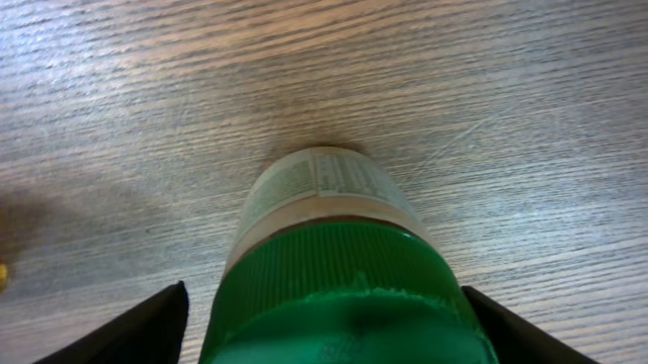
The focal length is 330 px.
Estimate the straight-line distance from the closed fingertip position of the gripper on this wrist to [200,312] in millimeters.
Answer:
98

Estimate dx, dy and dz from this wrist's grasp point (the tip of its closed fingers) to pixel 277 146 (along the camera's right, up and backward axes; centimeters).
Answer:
(-1.7, 4.9, -3.8)

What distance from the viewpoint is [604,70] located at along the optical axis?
12.8cm

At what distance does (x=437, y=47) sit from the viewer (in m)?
0.122

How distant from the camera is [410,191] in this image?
0.476 ft

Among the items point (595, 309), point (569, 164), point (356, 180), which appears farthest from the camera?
point (595, 309)

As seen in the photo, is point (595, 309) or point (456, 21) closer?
point (456, 21)

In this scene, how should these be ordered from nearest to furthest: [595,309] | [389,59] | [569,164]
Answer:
[389,59], [569,164], [595,309]

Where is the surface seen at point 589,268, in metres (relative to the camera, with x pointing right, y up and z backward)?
(0.141, -0.046, -0.170)

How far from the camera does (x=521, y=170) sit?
0.144m

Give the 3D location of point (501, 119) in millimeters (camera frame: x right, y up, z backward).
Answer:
(74, 25, -134)

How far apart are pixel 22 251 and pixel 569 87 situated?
0.799 feet

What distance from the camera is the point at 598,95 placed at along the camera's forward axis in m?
0.133

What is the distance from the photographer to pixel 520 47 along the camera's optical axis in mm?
123

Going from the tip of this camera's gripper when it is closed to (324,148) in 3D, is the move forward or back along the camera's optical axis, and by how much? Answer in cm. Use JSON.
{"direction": "forward", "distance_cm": 3.8}

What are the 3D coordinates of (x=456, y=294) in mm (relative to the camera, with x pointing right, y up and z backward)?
(28, -24, -69)

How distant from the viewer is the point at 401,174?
142mm

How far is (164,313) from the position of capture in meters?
0.081

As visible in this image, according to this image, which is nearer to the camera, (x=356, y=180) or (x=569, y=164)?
(x=356, y=180)

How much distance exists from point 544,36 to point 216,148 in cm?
13.3

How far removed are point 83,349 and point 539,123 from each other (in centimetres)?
16.4

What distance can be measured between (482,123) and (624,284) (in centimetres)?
13.3

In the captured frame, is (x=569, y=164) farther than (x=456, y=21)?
Yes

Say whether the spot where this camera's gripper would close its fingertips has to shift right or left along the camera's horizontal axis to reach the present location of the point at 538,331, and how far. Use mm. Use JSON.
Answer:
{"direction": "right", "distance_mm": 45}

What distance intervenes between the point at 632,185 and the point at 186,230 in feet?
0.673

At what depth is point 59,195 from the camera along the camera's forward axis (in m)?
0.136

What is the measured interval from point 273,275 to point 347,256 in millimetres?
15
